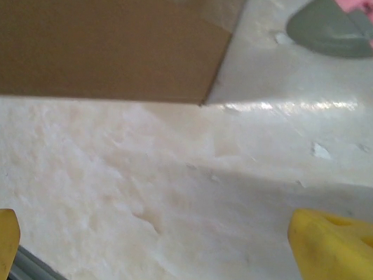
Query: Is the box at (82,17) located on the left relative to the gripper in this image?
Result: Yes.
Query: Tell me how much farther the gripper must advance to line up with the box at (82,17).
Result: 20 millimeters.
